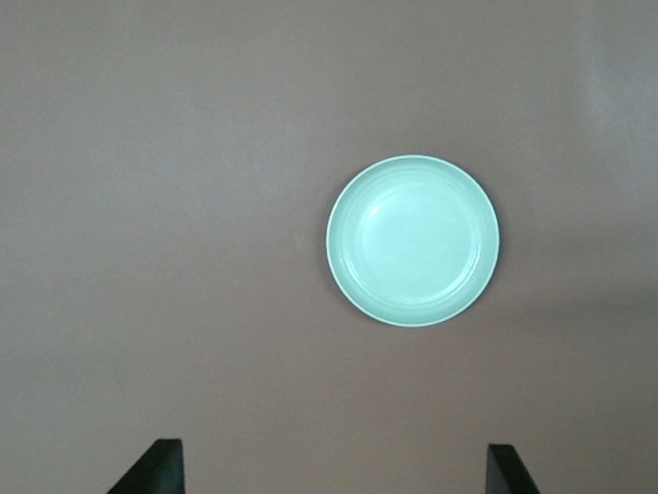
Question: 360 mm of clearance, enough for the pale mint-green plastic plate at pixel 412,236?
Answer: Yes

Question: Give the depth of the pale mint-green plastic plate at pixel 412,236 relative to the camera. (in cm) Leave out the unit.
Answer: 61.7

